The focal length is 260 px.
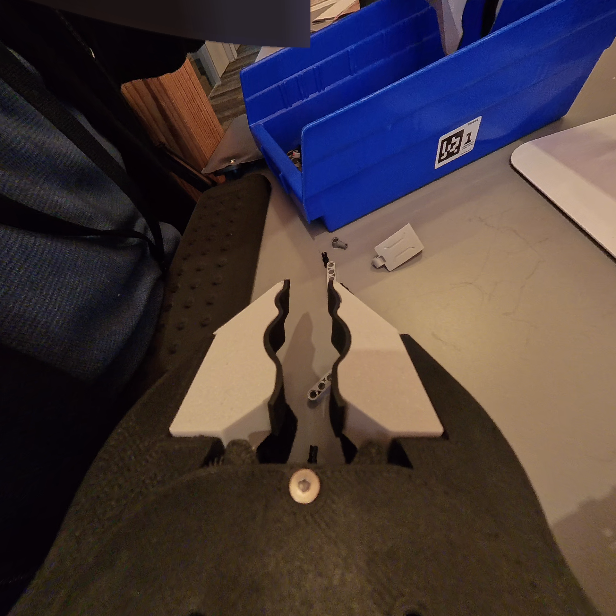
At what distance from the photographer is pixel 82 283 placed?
0.567 ft

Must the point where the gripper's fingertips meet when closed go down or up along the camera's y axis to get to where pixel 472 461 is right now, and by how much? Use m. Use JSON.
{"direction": "down", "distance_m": 0.049}

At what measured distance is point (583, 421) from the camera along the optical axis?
0.440 feet

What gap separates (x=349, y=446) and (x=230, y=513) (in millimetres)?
127

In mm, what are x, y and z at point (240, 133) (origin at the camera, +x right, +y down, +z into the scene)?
(-110, -284, 422)

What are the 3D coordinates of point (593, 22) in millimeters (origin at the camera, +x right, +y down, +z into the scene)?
(211, -212, 192)

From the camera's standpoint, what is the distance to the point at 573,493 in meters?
0.121

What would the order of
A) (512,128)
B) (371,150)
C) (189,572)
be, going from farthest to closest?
(512,128), (371,150), (189,572)

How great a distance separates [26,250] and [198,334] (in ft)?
0.359

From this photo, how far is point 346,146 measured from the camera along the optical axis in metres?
0.191

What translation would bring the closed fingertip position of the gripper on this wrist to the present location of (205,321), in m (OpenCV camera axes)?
(-0.086, 0.026, 0.063)

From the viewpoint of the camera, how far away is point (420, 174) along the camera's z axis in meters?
0.245

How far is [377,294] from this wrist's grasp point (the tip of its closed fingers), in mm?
80

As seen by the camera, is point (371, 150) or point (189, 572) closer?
point (189, 572)

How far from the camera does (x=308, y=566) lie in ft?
0.132

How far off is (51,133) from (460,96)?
0.965 ft

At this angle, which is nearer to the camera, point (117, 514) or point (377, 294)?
point (117, 514)

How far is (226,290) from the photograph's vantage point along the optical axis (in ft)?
0.757

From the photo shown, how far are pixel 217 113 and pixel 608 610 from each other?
150.76 inches

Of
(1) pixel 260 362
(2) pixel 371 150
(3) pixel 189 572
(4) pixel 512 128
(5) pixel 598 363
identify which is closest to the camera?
(3) pixel 189 572

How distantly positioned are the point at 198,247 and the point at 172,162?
0.854ft

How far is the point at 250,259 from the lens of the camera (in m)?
0.259

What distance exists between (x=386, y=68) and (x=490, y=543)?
1.513 ft

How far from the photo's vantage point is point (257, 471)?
0.052 metres

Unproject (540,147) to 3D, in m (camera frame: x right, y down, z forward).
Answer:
(0.217, -0.149, 0.241)

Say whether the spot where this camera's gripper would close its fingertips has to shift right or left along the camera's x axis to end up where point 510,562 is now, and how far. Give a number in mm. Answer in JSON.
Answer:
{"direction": "right", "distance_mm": 32}

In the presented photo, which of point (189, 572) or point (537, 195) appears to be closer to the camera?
point (189, 572)
